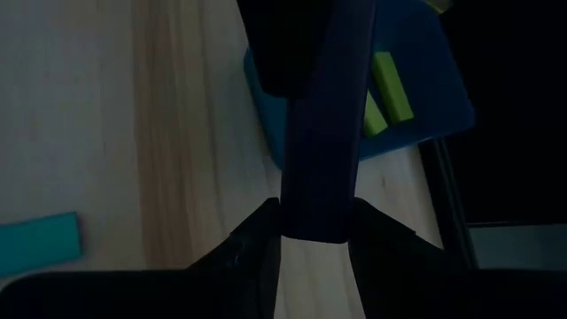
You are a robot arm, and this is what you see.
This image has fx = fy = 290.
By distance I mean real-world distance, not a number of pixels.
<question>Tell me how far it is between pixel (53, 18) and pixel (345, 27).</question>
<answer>That's roughly 20.1cm.</answer>
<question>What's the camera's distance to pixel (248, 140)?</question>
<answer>I'd estimate 22.7cm.</answer>
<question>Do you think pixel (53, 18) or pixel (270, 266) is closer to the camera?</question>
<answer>The closer one is pixel (270, 266).</answer>
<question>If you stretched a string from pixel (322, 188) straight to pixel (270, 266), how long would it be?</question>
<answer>approx 3.0cm</answer>
